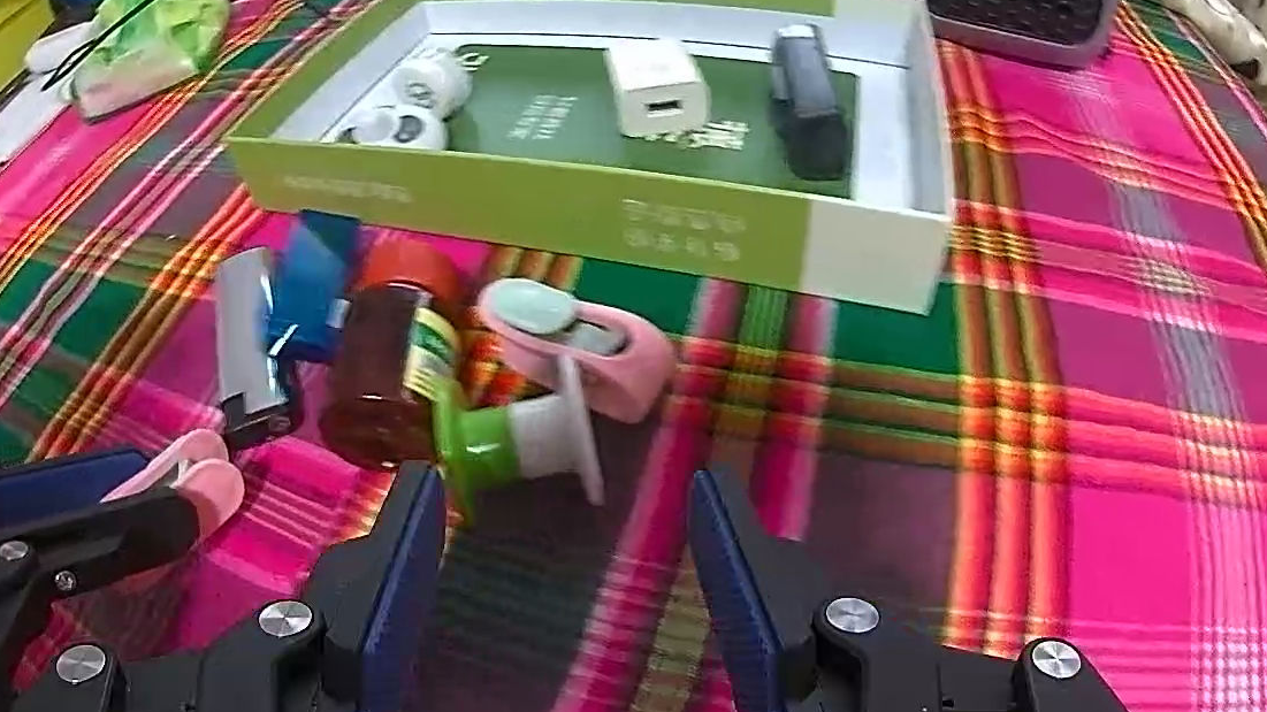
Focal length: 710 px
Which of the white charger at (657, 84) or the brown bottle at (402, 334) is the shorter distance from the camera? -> brown bottle
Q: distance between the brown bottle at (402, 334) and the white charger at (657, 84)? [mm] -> 134
